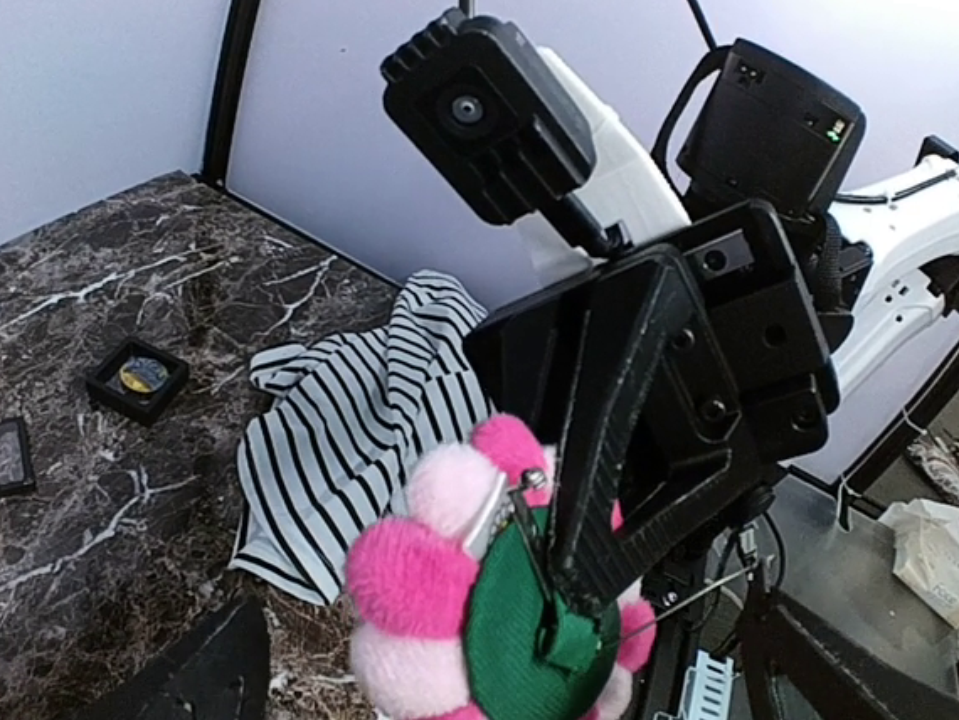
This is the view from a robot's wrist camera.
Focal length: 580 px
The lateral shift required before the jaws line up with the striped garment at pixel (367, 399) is 0.104 m left.
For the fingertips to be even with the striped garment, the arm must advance 0.359 m.
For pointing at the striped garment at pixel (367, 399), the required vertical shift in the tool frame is down.
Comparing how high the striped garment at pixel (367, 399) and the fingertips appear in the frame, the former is higher.
